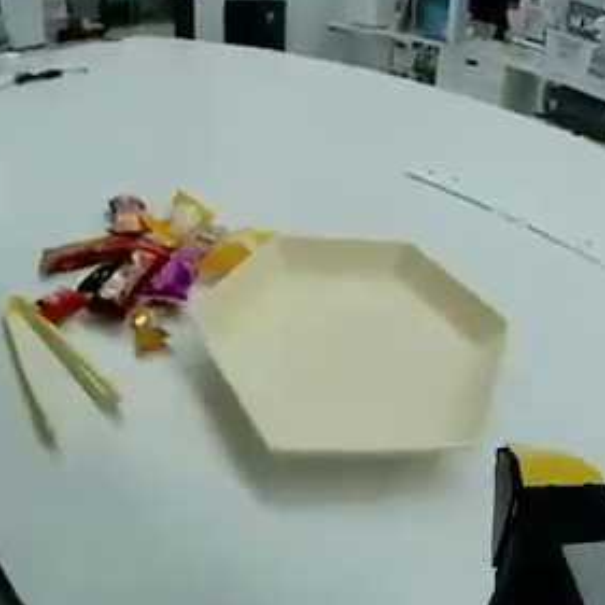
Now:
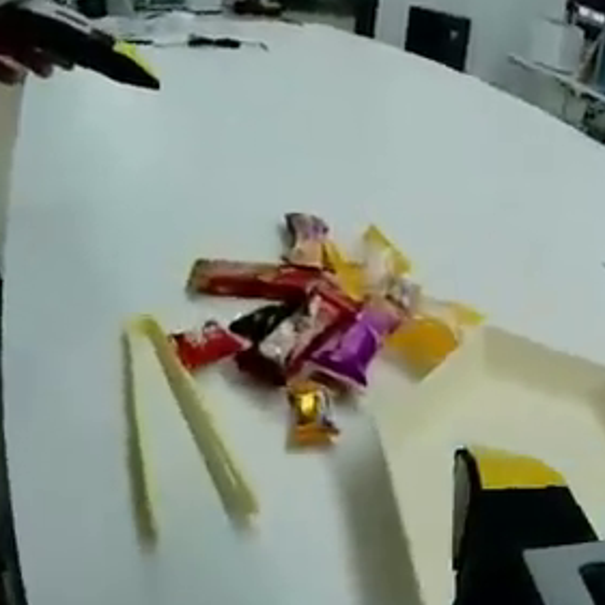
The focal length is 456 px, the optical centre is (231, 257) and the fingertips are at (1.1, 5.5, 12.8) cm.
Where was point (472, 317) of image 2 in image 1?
[266, 234]
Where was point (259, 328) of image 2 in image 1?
[97, 281]
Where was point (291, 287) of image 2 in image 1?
[119, 249]
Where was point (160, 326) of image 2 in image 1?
[26, 300]
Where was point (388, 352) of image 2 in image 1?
[202, 274]
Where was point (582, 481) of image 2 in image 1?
[398, 334]
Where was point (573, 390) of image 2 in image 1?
[377, 270]
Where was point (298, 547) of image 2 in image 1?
[159, 422]
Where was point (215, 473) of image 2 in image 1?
[88, 388]
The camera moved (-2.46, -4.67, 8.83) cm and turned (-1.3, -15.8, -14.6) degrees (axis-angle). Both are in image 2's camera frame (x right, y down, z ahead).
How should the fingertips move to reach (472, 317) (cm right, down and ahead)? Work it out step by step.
Match in image 1: (266, 234)
Lens distortion: too large to triangulate
Depth by eye: about 28.5 cm
Right of the camera: about 16.9 cm
Down from the camera: about 4.2 cm
Offset = (right, down, depth) - fingertips = (16.9, 4.2, 28.5) - (1.1, 5.5, 12.8) = (15.8, -1.3, 15.7) cm
Would closing now pinch that exact spot? no
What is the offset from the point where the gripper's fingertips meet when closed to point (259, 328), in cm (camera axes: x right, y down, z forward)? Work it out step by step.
Match in image 1: (97, 281)
Lens distortion: small
Without the rotation = (97, 281) rotated by (1.3, 15.8, 14.6) degrees = (225, 252)
Shift in y = 252 - 328 = -76 px
Pixels from centre = 252 - 257 = -5 px
Depth = (focal length * move down - pixels from centre * move ahead) / shift = (456 * (-4.67) - (-5) * 8.83) / (-76) = (-2129.52 - (-44.15)) / (-76) = -2085.37 / (-76) = 27.4 cm
Right of the camera = (x - centre x) * depth / focal length = (259 - 231) * 27.4 / 456 = 1.7 cm
Down from the camera = (y - centre y) * depth / focal length = (328 - 257) * 27.4 / 456 = 4.3 cm
Offset = (right, down, depth) - fingertips = (1.7, 4.3, 27.4) - (1.1, 5.5, 12.8) = (0.6, -1.2, 14.6) cm
Would closing now pinch that exact spot? no
